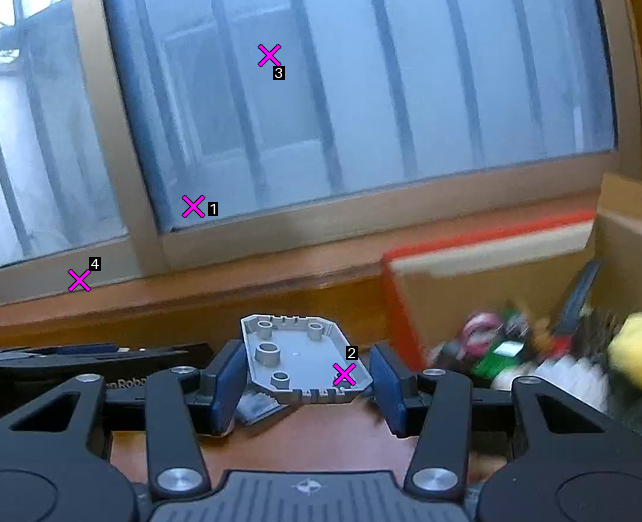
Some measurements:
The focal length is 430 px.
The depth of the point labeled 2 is 5.1 inches.
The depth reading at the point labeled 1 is 22.1 inches.
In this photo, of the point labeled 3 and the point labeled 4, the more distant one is the point labeled 4.
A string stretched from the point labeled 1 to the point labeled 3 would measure 8.7 inches.
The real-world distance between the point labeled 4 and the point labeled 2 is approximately 23.0 inches.
